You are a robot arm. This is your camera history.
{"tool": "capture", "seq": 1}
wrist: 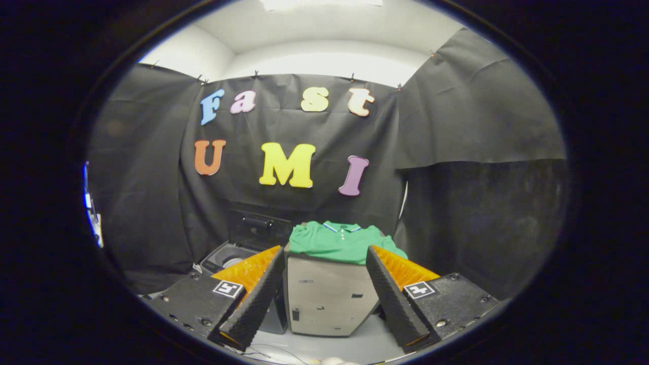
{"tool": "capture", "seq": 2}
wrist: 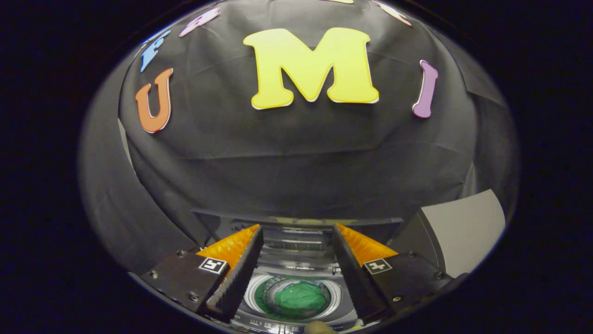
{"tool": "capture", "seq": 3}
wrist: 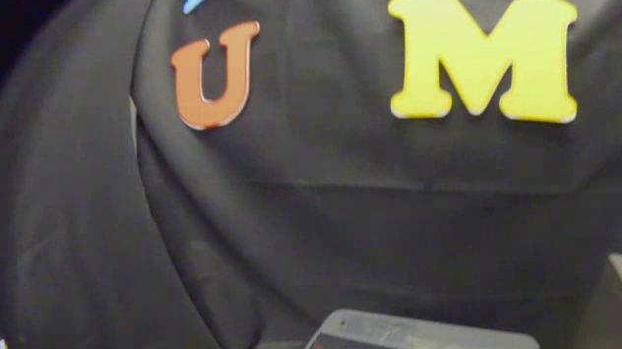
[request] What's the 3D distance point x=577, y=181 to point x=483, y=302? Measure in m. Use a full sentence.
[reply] As the crow flies, point x=577, y=181 to point x=483, y=302 is 0.420 m.
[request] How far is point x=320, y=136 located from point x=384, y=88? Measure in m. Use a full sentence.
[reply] The estimated distance from point x=384, y=88 to point x=320, y=136 is 0.177 m.
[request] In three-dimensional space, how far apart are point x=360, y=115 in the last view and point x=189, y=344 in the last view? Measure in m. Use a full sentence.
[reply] In the real scene, point x=360, y=115 in the last view and point x=189, y=344 in the last view are separated by 1.060 m, point to point.
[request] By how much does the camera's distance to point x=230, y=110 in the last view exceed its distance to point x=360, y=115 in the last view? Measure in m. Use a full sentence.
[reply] Relative to the camera, point x=230, y=110 in the last view is deeper than point x=360, y=115 in the last view by 0.117 m.
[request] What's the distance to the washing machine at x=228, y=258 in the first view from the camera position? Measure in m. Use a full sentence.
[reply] Relative to the camera, the washing machine at x=228, y=258 in the first view sits at a depth of 0.647 m.
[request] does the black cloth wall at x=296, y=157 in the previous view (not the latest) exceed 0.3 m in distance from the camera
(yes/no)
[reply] yes
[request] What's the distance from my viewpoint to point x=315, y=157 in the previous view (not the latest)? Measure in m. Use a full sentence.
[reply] The estimated depth of point x=315, y=157 in the previous view (not the latest) from the camera is 0.485 m.
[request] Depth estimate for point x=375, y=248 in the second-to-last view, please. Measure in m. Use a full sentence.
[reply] Seen from the camera, point x=375, y=248 in the second-to-last view lies at a depth of 0.090 m.
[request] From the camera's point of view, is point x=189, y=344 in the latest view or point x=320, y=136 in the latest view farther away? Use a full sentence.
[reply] Seen from the camera, of point x=320, y=136 in the latest view and point x=189, y=344 in the latest view the further one is point x=189, y=344 in the latest view.
